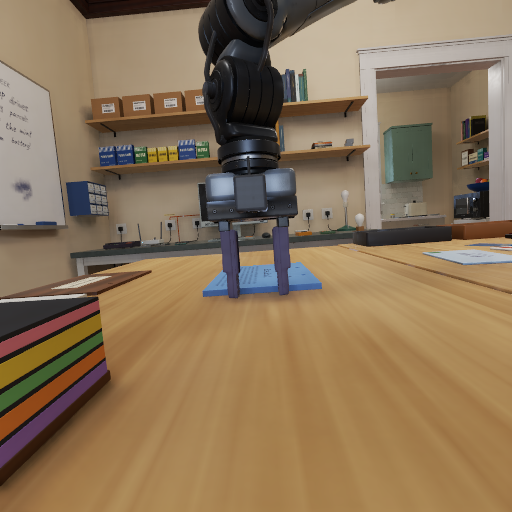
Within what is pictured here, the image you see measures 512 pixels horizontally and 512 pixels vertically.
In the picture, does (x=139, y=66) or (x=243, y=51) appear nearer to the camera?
(x=243, y=51)

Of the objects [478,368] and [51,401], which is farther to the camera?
[478,368]

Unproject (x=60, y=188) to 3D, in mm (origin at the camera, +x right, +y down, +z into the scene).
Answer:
(-1206, -417, 2016)

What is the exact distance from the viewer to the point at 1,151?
157.8 cm

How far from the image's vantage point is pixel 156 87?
8.307 feet

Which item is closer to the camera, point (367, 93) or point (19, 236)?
point (19, 236)

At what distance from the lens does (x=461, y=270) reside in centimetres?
43.3

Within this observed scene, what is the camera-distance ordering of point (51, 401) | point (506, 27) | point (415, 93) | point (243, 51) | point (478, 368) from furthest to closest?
point (415, 93) → point (506, 27) → point (243, 51) → point (478, 368) → point (51, 401)

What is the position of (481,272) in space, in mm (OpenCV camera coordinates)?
(282, 21, 409)

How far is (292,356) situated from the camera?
0.19m

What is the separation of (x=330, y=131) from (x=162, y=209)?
145.2 centimetres

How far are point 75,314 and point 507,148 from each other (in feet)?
10.41

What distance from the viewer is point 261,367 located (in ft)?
0.59

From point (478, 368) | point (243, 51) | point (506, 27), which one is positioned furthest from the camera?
point (506, 27)

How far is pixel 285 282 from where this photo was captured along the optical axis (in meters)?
0.35

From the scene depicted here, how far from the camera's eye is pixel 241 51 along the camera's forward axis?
333mm

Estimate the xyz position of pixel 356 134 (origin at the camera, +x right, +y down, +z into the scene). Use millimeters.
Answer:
(775, -936, 2519)

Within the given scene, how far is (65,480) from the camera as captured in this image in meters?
0.11

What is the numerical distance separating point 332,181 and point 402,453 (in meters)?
2.59

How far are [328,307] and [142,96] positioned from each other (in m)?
2.50

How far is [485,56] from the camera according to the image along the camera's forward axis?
2417 millimetres

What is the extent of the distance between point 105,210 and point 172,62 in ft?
4.12

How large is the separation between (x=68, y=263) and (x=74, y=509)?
227.7 cm
